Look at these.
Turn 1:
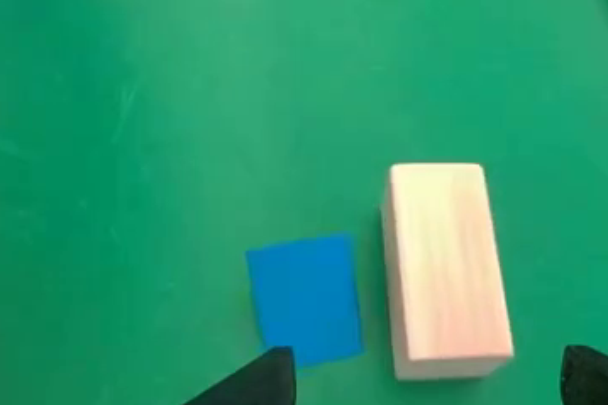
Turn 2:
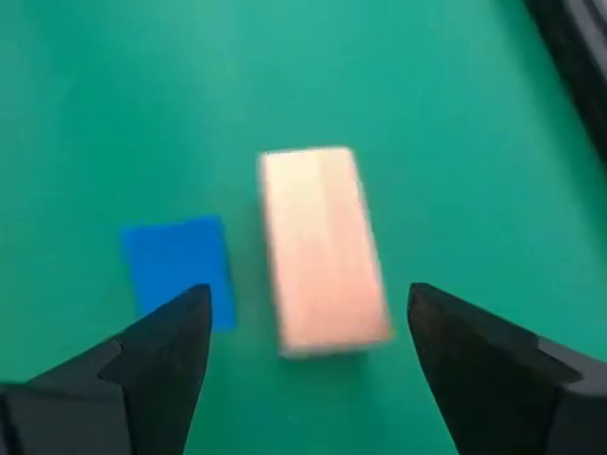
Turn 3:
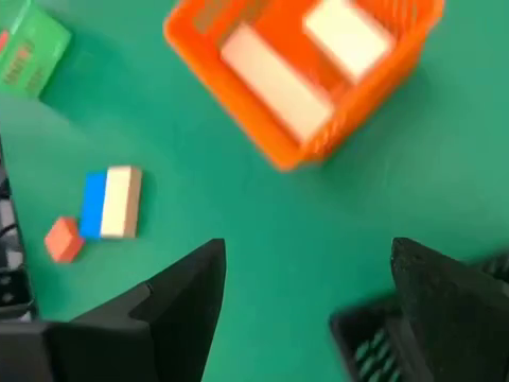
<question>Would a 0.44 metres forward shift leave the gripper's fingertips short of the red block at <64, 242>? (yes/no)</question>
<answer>no</answer>
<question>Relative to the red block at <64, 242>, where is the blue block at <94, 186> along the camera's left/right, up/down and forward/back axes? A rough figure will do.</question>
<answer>right by 0.03 metres; up by 0.05 metres; back by 0.01 metres</answer>
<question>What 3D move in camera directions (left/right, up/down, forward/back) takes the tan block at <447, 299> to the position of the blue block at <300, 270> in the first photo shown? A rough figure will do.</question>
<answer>left by 0.04 metres; up by 0.01 metres; forward by 0.01 metres</answer>
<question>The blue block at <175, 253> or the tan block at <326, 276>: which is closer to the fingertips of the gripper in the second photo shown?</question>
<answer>the tan block</answer>
